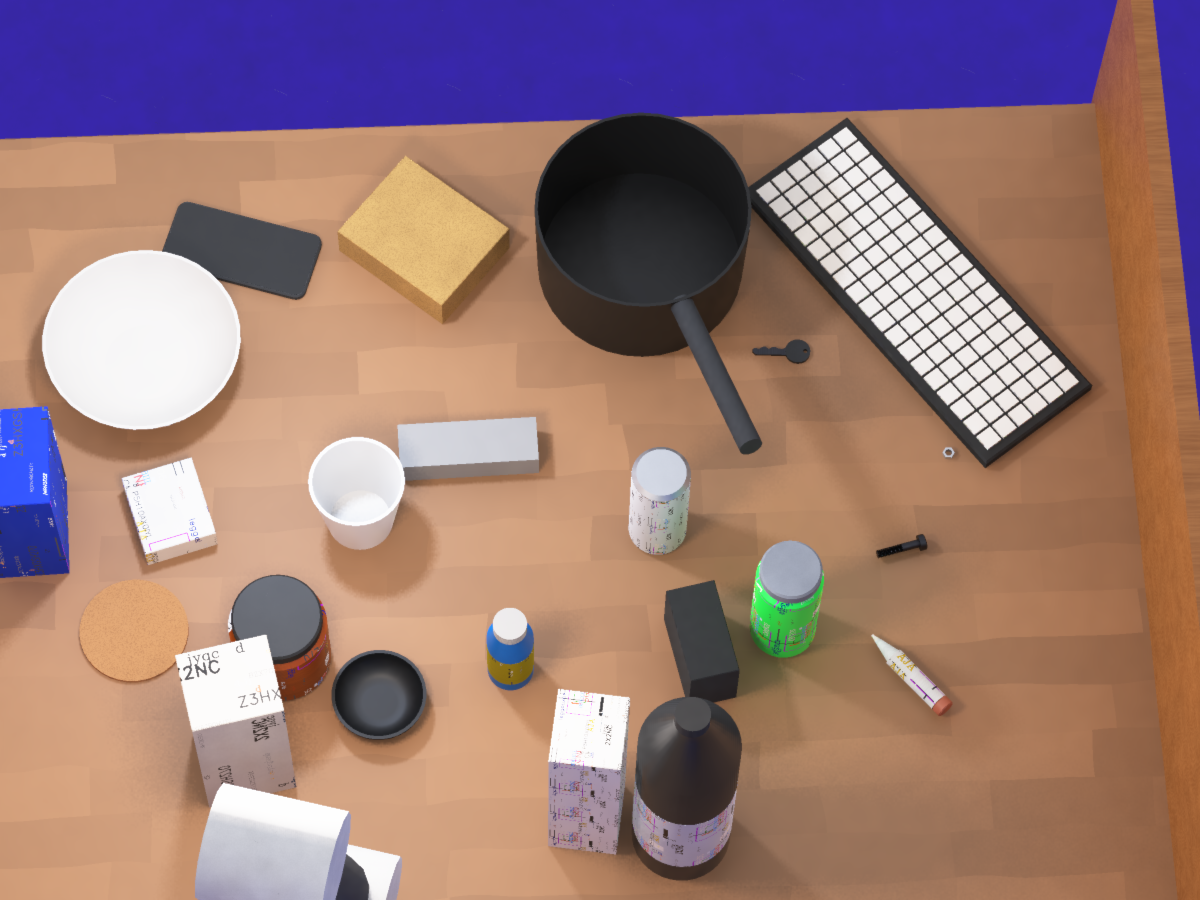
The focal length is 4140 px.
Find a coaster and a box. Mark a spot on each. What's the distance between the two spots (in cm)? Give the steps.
Coaster: at (133, 630), depth ~ 375.6 cm
Box: at (169, 511), depth ~ 377.7 cm
Offset in the image plane ~ 11.2 cm
Depth offset = 377.7 - 375.6 = 2.1 cm
Straight-line distance = sqrt(offset in the image plane**2 + depth offset**2) = sqrt(11.2**2 + 2.1**2) = 11.4 cm
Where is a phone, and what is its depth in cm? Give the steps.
Pixel: (245, 249)
Edge pixels: (169, 231), (313, 269)
Size in pixels = sqrt((313 - 169)**2 + (269 - 231)**2) = 149 px
Real size ~ 14.2 cm
Depth = focal length * real size / size in pixels = 4140 * 14.2 / 149 = 394.6 cm
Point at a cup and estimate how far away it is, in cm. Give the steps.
Pixel: (357, 490)
Edge pixels: (338, 541), (369, 439)
Size in pixels = sqrt((369 - 338)**2 + (541 - 439)**2) = 107 px
Real size ~ 9.6 cm
Depth = focal length * real size / size in pixels = 4140 * 9.6 / 107 = 371.4 cm
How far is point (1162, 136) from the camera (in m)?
3.700
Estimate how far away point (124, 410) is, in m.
3.836
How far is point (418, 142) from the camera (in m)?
3.964
